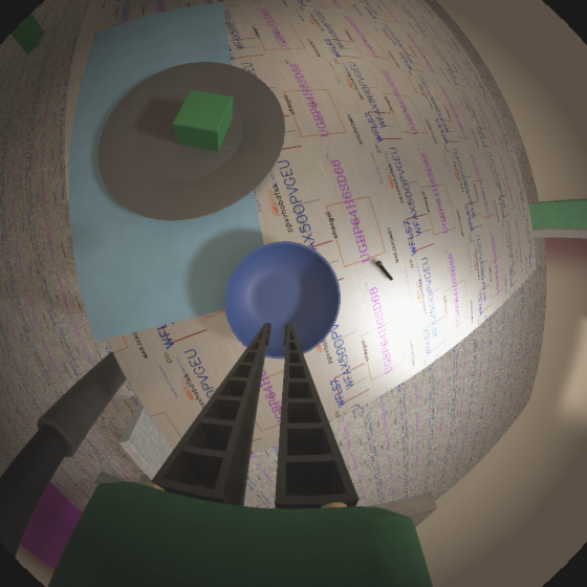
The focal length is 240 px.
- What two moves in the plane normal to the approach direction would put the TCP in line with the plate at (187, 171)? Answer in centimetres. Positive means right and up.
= (-12.2, 13.7)
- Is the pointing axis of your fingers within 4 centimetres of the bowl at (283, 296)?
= Yes.
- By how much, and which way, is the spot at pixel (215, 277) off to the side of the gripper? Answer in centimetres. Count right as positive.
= -8.5
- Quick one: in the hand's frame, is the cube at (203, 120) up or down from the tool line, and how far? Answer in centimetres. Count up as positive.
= 18.7
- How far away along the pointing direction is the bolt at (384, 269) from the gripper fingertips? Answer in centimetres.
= 18.9
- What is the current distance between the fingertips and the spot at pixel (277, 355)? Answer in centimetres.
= 13.3
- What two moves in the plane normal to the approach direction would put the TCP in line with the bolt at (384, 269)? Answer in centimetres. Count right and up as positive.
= (14.5, 0.0)
